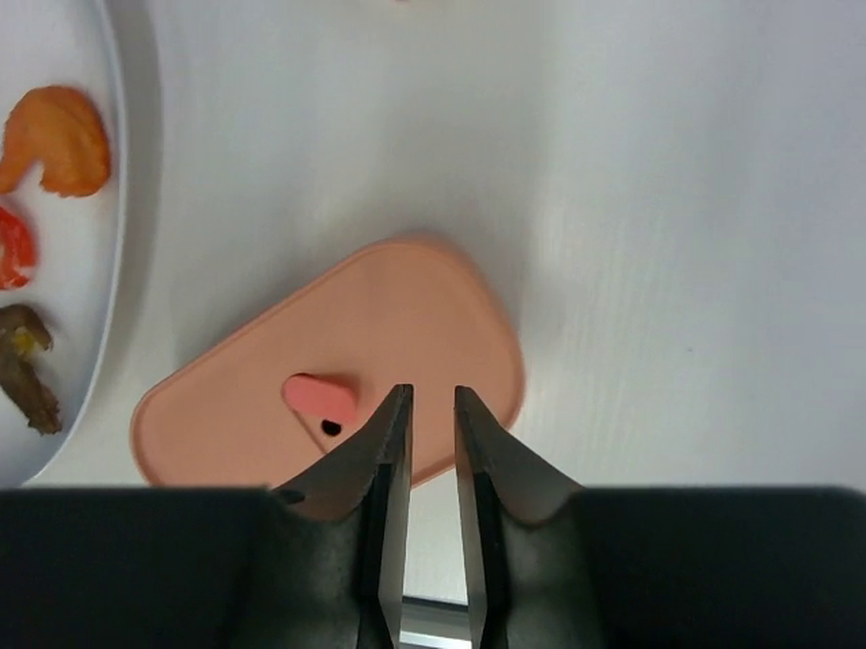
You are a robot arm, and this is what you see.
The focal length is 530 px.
Operator: How big is the sideways gap from the hand to the white plate at (56, 41), and which way (cm)? Digits only. Count right as positive.
Robot: -17.4
Operator: Forward distance along the gripper's axis, fingertips to the white plate at (56, 41) (cm)? Digits only.
Robot: 17.7
